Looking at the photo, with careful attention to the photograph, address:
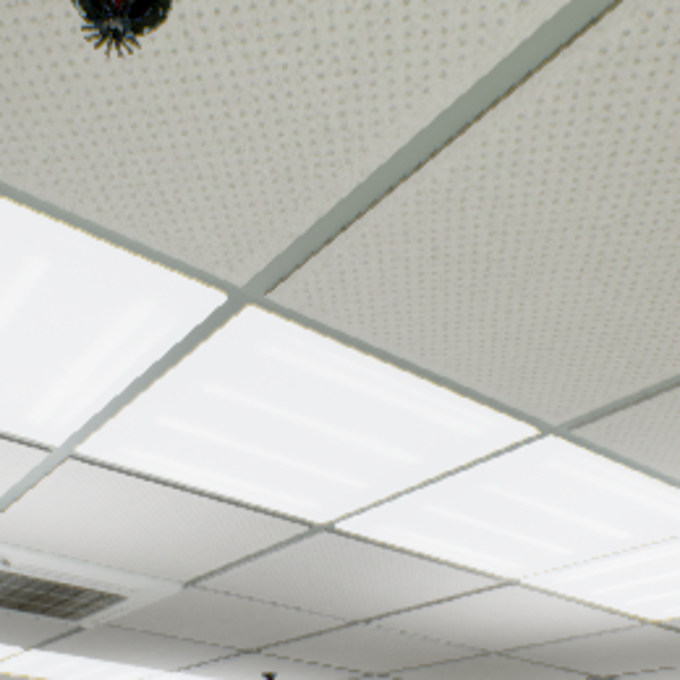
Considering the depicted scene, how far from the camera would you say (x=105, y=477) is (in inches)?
102

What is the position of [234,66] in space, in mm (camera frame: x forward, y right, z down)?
(1300, -165, -396)

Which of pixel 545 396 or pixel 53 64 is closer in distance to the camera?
pixel 53 64

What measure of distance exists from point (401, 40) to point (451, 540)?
7.09ft

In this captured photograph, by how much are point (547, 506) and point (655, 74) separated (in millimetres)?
1724

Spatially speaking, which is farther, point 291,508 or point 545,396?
point 291,508

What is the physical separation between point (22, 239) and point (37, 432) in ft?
2.90

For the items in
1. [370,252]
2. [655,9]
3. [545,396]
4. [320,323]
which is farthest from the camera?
[545,396]

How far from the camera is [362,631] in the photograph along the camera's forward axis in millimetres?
4308

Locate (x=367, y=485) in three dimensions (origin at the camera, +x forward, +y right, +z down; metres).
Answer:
(2.63, 0.08, 0.47)

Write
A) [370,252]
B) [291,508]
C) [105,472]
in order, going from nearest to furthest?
[370,252], [105,472], [291,508]

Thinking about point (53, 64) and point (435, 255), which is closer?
point (53, 64)

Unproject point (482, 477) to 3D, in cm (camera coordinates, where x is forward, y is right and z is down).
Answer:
(257, 42, 43)

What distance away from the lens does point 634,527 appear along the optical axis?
2.93m

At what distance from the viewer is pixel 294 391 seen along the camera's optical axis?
2.12 m

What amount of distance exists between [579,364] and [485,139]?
0.77 metres

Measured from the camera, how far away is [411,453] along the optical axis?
243 cm

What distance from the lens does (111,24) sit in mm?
1133

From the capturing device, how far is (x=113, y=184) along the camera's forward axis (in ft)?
4.91

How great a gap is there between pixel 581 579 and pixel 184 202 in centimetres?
261

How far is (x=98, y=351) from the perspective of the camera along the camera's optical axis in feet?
6.44

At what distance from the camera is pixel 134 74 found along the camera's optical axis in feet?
4.28

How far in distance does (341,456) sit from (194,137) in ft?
4.15
